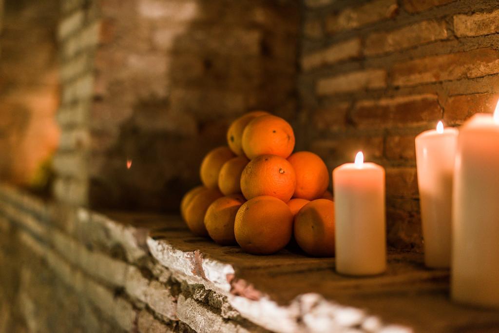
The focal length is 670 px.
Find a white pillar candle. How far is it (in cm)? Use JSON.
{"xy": [436, 191], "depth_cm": 84.6}
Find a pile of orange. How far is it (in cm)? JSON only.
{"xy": [262, 191], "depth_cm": 95.3}
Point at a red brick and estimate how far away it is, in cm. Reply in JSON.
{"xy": [396, 110], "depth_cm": 107.3}
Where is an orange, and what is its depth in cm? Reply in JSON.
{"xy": [263, 225], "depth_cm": 90.9}
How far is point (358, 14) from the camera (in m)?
1.154
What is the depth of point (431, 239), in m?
0.855
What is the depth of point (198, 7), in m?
1.369
